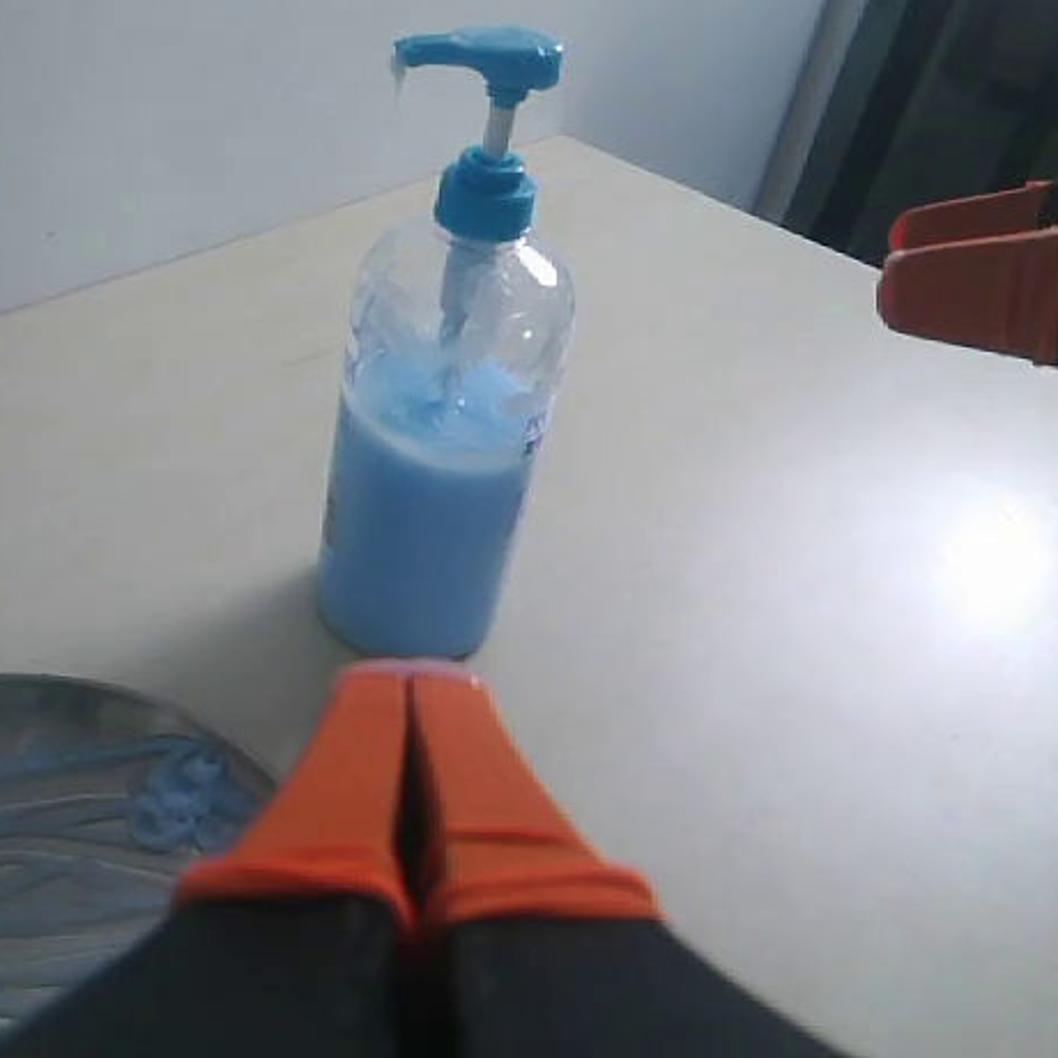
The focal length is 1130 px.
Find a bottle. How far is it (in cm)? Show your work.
Pixel: (463, 300)
Endpoints: (353, 328), (563, 356)
Apparent size = sqrt((563 - 353)**2 + (356 - 328)**2) = 212 px
Physical size ~ 7.8 cm
Depth = focal length * physical size / apparent size = 1130 * 7.8 / 212 = 41.6 cm
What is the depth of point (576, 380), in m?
0.713
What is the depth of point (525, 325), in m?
0.399
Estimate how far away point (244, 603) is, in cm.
52.4
